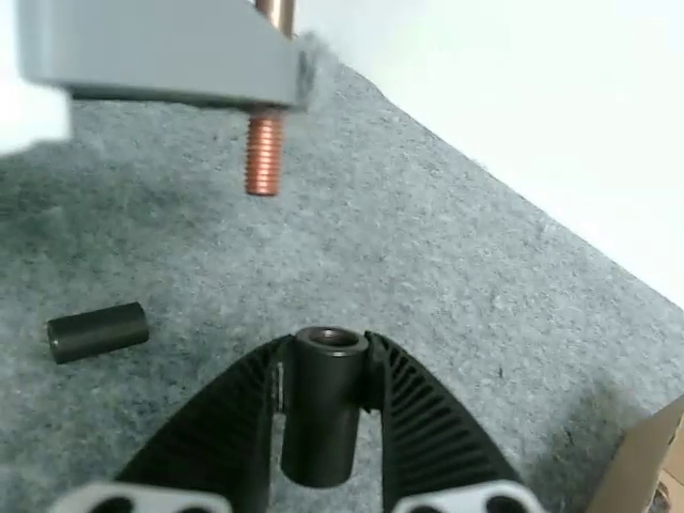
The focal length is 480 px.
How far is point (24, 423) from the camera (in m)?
0.166
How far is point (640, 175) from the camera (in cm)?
37.9
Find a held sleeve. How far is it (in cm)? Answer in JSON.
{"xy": [322, 418], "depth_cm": 11.6}
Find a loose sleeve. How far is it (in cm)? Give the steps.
Location: (97, 332)
Endpoints: (93, 311), (103, 352)
Size in pixels = sqrt((103 - 93)^2 + (352 - 311)^2) = 42 px
Physical size ≈ 1.7 cm
Distance from the camera = focal length * physical size / size in pixels = 480 * 1.7 / 42 = 19.4 cm
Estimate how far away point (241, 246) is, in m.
0.263
